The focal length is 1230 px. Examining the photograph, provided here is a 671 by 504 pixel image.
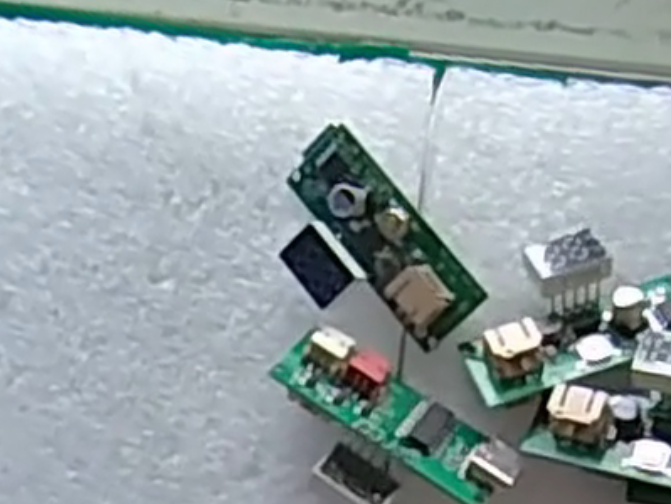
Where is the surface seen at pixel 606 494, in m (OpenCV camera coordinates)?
(0.042, 0.037, 0.188)

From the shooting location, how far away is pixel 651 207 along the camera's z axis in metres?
0.204

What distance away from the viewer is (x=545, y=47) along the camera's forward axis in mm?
254

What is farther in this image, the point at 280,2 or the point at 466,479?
the point at 280,2

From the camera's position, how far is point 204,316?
0.664 ft

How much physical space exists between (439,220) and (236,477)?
0.053 m

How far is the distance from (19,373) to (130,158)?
0.133 ft

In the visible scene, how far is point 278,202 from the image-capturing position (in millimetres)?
208

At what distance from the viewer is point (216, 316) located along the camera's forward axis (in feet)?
0.665

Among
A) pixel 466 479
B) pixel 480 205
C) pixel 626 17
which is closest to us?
pixel 466 479

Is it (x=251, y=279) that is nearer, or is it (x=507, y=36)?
(x=251, y=279)

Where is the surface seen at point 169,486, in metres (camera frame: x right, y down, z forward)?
(-0.026, 0.037, 0.194)

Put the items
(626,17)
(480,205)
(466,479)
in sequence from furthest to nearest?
(626,17) > (480,205) > (466,479)

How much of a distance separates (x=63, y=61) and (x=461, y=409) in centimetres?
9.3

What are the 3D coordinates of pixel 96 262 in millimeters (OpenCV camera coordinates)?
(-40, 2, 206)

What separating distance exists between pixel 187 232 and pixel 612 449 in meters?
0.078

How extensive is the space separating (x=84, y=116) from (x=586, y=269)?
90mm

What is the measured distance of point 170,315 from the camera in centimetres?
20.3

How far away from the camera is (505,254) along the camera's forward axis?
0.201 meters

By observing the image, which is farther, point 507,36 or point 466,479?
point 507,36

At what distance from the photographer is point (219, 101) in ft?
0.701

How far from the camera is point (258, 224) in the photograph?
0.207m
